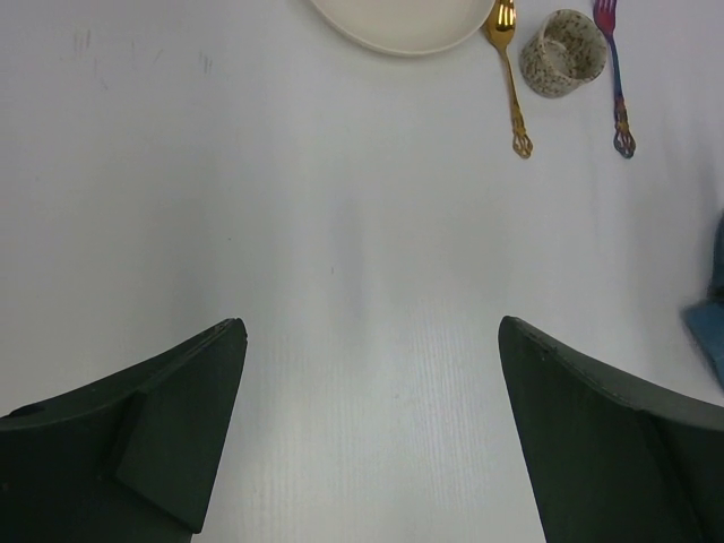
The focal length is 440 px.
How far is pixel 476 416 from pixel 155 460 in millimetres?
335

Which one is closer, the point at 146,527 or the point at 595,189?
the point at 146,527

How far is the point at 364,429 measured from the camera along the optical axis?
0.358m

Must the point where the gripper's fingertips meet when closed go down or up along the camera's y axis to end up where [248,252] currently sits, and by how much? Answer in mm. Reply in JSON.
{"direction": "up", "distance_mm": 35}

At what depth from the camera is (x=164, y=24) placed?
35.7 cm

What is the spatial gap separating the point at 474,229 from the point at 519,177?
7.2 cm

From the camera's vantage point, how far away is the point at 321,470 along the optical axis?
34.7cm

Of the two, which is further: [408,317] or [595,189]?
[595,189]

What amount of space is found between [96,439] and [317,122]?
0.344m

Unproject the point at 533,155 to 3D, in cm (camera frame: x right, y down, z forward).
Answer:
(16.1, -11.3, 42.7)

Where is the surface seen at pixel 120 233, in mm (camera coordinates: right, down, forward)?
(-187, -29, 332)

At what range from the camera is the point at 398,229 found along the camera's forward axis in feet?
1.262

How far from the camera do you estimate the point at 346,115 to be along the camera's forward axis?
0.386m

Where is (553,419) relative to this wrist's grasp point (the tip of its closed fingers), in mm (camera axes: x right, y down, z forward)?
(43, 16, -45)

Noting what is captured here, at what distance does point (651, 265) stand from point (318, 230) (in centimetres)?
34.0

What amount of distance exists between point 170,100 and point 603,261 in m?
0.418

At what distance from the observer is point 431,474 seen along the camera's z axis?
367 millimetres

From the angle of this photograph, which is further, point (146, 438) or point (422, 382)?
point (422, 382)

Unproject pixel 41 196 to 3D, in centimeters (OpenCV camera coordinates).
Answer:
(-24.0, -5.6, 32.2)

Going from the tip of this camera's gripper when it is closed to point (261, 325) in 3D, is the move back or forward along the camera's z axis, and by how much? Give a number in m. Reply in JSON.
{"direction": "forward", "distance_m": 0.199}

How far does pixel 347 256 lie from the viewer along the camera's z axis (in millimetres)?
371

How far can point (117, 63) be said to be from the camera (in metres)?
0.345

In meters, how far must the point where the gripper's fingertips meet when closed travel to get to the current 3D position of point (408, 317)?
0.232

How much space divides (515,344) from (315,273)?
247mm

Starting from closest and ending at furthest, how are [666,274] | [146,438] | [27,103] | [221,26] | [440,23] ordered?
[146,438] → [27,103] → [221,26] → [440,23] → [666,274]

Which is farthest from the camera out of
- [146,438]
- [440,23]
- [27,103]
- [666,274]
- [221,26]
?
[666,274]

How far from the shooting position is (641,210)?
0.451 metres
